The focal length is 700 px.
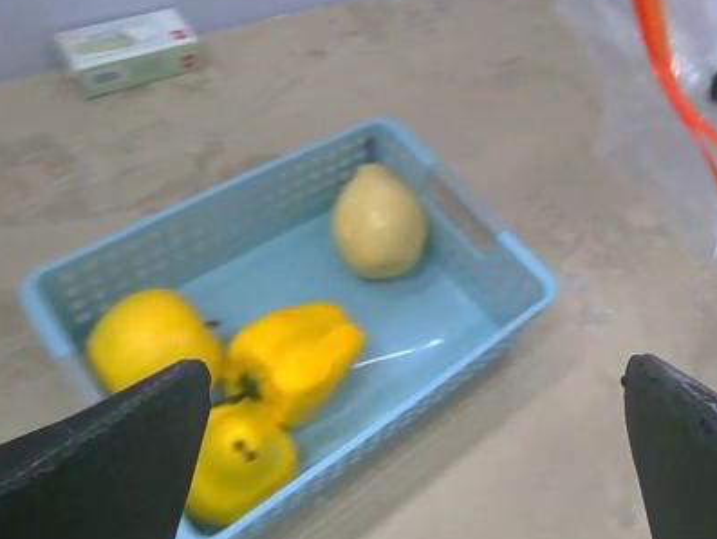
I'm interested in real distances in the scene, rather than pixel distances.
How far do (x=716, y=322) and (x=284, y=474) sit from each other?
399mm

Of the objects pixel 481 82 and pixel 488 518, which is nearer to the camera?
pixel 488 518

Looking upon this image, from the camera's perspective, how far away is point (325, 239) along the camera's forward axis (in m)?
0.59

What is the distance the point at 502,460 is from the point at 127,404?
1.389 feet

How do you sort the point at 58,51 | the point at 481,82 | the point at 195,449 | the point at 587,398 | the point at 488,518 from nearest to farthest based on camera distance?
1. the point at 195,449
2. the point at 488,518
3. the point at 587,398
4. the point at 58,51
5. the point at 481,82

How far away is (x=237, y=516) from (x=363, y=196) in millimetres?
241

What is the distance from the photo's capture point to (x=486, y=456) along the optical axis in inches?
19.76

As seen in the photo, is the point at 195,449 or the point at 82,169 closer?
the point at 195,449

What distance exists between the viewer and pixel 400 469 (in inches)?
19.36

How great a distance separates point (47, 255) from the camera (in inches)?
22.24

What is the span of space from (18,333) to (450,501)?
32.4 centimetres

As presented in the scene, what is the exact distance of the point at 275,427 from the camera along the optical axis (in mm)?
448

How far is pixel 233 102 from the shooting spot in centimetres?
67.8

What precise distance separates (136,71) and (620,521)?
0.56m

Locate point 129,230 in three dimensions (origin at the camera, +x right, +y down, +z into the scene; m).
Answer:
(-0.149, -0.026, 0.483)

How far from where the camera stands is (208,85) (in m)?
0.69

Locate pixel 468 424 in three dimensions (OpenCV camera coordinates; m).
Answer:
(0.082, 0.114, 0.515)

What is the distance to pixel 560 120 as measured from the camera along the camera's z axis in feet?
2.34

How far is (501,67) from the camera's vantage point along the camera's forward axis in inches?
29.64

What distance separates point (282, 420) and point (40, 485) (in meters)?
0.38

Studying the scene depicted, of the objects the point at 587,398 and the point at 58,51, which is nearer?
the point at 587,398

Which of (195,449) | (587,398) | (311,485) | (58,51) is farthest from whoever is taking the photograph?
(58,51)

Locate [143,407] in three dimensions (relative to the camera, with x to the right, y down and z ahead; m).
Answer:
(-0.035, 0.023, 0.122)
